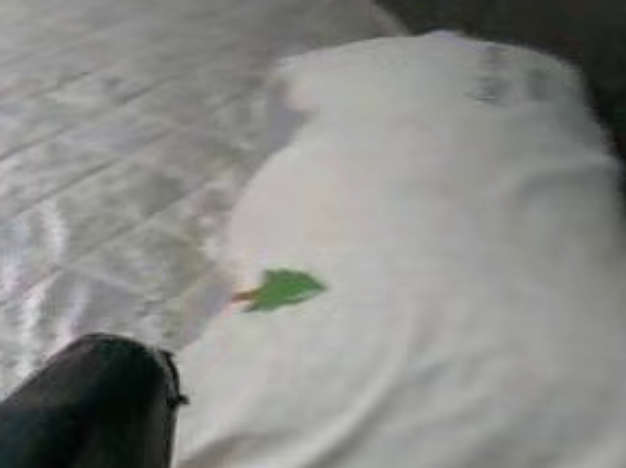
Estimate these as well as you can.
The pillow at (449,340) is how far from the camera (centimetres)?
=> about 47.5 cm
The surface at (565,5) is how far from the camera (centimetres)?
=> about 89.6 cm
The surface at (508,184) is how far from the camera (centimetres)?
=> about 58.1 cm
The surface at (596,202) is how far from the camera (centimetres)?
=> about 59.8 cm
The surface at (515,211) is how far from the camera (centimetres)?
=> about 56.0 cm
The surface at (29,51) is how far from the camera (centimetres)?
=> about 118.7 cm
